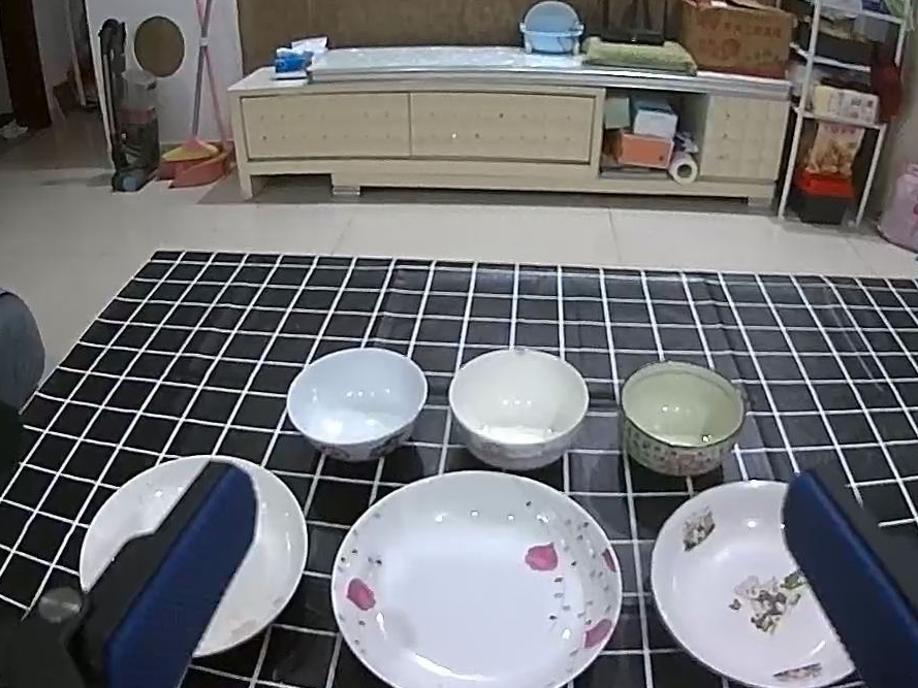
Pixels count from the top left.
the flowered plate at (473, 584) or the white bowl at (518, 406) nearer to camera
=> flowered plate
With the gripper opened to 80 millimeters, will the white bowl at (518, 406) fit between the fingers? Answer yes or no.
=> no
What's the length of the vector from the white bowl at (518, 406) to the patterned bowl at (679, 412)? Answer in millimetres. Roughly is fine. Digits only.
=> 137
